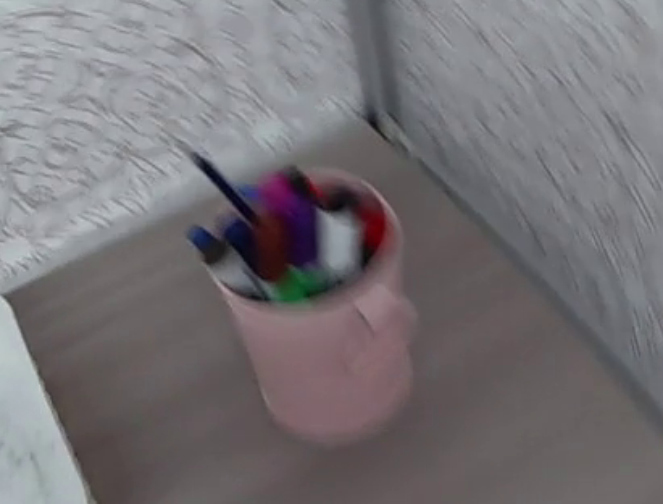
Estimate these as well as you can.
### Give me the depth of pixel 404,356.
36.2 cm

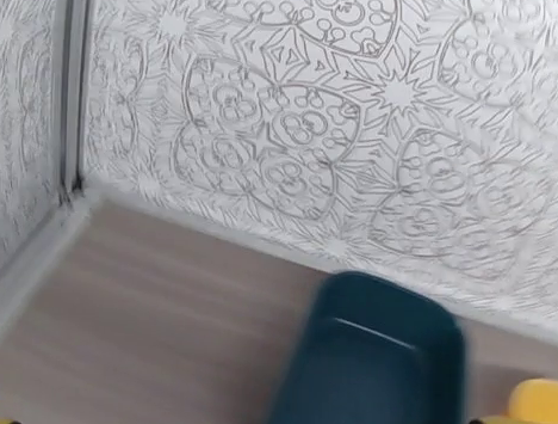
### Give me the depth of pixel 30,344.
39.6 cm

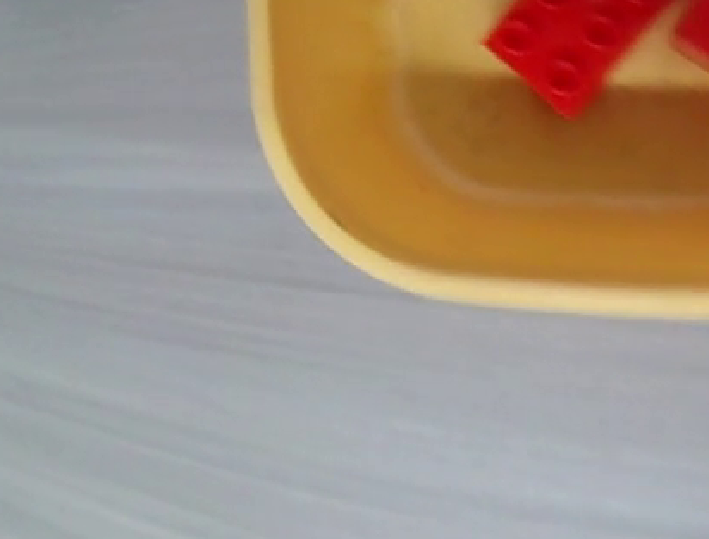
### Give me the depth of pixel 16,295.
31.1 cm

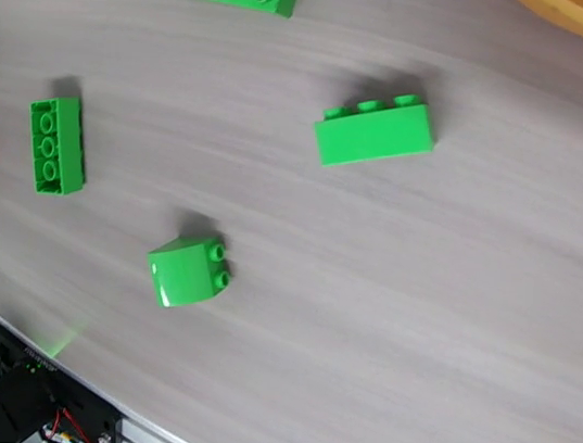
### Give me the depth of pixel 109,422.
33.7 cm

